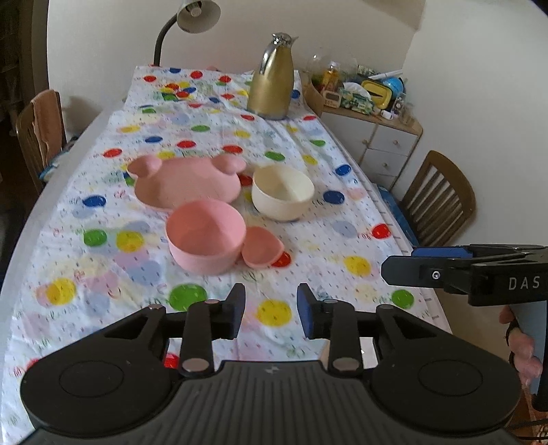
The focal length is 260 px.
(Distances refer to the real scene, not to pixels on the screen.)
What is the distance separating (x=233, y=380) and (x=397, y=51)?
1.576 metres

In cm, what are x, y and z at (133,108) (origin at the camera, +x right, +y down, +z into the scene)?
(-45.4, -39.5, 68.9)

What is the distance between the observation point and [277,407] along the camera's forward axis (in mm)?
45

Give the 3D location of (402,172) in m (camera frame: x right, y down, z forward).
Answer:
(0.725, -0.306, 1.259)

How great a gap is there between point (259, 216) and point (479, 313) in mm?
1041

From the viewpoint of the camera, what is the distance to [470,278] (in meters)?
0.113

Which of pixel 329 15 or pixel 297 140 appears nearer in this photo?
pixel 297 140

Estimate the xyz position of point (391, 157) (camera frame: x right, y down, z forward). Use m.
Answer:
(0.613, -0.360, 1.166)

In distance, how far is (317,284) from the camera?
1.258ft

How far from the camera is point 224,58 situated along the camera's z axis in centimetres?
95.7

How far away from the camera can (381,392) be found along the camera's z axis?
4.6 cm

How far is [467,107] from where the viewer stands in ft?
2.578

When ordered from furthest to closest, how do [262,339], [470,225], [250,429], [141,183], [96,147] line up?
[470,225] → [96,147] → [141,183] → [262,339] → [250,429]

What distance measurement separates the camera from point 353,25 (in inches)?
36.01

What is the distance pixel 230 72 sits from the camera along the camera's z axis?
3.325ft

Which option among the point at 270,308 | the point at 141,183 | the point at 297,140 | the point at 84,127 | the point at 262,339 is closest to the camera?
the point at 262,339

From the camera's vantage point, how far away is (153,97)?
2.429 feet

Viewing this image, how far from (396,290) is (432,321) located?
92 mm

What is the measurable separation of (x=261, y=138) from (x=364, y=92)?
62.8cm

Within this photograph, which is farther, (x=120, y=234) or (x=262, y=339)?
(x=120, y=234)

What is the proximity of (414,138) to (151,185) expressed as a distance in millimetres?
1223

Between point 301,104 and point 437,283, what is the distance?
93.4 centimetres
